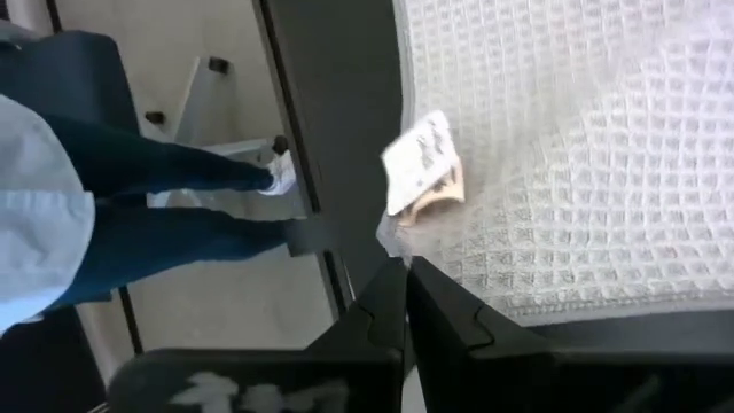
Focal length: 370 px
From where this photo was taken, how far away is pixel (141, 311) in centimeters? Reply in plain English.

That's 178cm.

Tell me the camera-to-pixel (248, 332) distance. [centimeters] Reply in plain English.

That's 150cm.

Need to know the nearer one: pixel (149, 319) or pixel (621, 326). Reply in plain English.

It's pixel (621, 326).

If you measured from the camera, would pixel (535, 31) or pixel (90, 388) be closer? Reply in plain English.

It looks like pixel (535, 31) is nearer.

